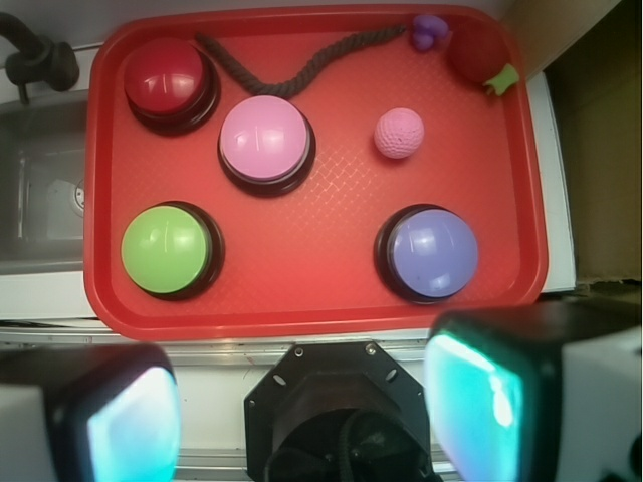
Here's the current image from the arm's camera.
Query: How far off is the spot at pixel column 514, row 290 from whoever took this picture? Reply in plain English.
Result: The range from the camera to the spot at pixel column 514, row 290 is 307 mm.
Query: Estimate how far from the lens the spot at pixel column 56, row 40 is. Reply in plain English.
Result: The spot at pixel column 56, row 40 appears at a camera distance of 316 mm.
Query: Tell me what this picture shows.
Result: A robot's gripper is above a red tray holding four coloured dome buttons, a pink ball, a dark rope and a few small toys, with a sink to the left.
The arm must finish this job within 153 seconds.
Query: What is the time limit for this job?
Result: 153 seconds
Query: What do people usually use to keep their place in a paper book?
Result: A bookmark
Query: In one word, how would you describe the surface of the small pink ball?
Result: Dimpled
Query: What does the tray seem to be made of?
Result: The tray seems to be made of plastic.
